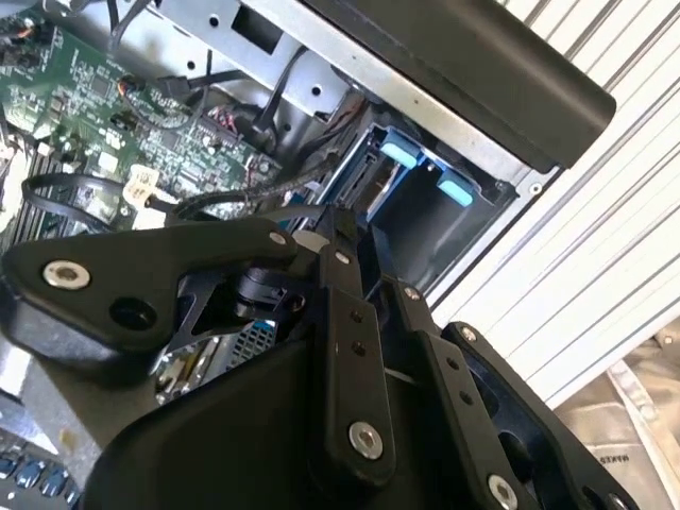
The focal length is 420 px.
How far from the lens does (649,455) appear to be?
0.520 meters

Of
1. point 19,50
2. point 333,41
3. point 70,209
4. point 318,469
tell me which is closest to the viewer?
point 318,469

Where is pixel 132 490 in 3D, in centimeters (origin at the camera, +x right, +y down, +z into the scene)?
(-2.5, 2.8, 5.0)

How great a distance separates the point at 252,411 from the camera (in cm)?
6.7

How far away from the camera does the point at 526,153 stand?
0.540ft

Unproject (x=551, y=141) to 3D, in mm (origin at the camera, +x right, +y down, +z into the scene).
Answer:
(82, -43, 161)

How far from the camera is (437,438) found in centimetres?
7.6

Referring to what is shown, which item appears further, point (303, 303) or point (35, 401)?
point (303, 303)

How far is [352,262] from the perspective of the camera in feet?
0.390

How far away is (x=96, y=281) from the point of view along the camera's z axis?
0.227 feet

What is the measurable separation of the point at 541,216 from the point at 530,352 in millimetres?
150

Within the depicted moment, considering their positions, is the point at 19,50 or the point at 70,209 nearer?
the point at 70,209

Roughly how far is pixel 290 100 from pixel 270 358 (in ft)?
0.595

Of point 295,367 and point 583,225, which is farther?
point 583,225

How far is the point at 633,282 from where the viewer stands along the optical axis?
37.7cm

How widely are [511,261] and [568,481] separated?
32.0 centimetres

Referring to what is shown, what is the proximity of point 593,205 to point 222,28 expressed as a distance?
1.020 ft

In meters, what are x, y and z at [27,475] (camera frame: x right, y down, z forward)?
(-0.254, 0.180, 0.340)

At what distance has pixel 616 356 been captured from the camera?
42.2 cm

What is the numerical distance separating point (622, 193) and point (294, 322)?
0.340 meters

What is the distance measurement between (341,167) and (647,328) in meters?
0.380

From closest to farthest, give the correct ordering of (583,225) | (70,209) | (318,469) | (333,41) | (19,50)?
(318,469) < (333,41) < (70,209) < (19,50) < (583,225)

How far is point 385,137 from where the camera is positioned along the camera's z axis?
0.186 m
